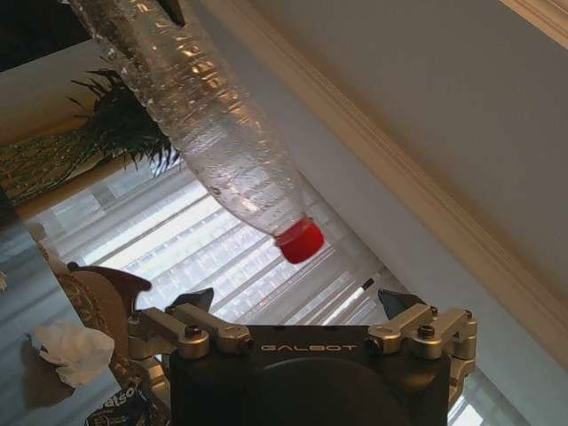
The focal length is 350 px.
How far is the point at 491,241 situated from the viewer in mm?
1653

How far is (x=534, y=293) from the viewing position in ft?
5.201

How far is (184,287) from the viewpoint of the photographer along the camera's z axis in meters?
2.327
